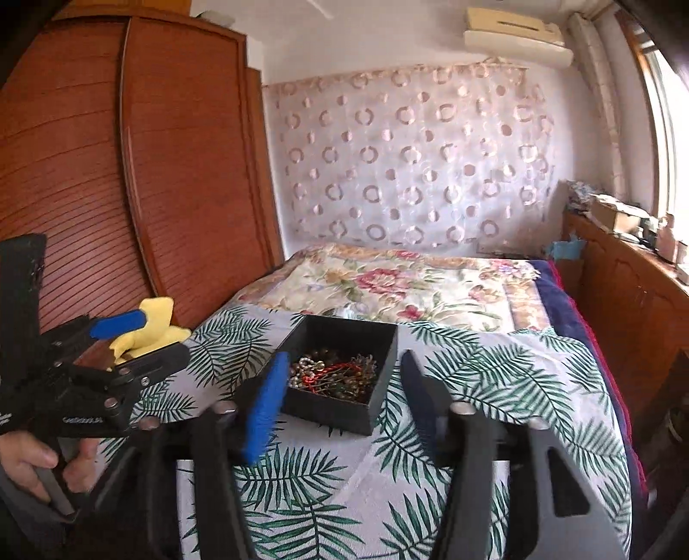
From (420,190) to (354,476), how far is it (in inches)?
79.16

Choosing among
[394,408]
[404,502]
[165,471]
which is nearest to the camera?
[165,471]

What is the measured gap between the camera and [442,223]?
6.361ft

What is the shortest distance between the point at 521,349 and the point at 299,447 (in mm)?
319

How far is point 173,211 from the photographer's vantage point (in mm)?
840

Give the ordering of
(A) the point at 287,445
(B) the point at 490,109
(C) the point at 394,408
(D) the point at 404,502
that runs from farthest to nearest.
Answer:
(B) the point at 490,109 > (C) the point at 394,408 > (A) the point at 287,445 > (D) the point at 404,502

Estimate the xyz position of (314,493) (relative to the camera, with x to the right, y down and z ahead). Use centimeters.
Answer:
(-2.7, 18.5, 18.8)

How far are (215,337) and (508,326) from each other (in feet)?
2.861

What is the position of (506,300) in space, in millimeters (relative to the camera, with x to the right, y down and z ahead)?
(661, 38, 932)

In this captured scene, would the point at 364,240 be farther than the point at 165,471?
Yes

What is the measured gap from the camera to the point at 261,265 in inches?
55.87

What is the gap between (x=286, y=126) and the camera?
1.951 metres

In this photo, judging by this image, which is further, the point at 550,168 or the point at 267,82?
the point at 267,82

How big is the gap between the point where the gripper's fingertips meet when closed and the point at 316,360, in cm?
23.0

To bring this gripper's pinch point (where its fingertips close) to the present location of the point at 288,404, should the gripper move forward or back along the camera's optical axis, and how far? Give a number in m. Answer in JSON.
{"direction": "forward", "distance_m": 0.132}

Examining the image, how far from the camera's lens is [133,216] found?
0.668 m

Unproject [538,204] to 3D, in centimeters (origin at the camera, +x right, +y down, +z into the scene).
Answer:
(148.8, -65.5, 154.1)

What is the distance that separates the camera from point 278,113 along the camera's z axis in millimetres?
1909

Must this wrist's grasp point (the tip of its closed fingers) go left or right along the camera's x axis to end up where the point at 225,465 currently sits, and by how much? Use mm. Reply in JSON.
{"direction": "left", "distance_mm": 32}

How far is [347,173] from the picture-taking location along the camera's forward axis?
200.4 centimetres

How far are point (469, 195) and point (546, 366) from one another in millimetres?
1837

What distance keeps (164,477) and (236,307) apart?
50.5 cm

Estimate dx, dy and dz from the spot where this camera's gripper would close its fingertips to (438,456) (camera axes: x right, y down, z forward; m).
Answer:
(0.025, 0.010, -0.069)

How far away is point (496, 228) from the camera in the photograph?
177.0 centimetres

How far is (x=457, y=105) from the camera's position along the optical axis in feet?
4.779

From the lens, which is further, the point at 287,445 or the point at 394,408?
the point at 394,408

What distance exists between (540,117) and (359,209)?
67.48 inches
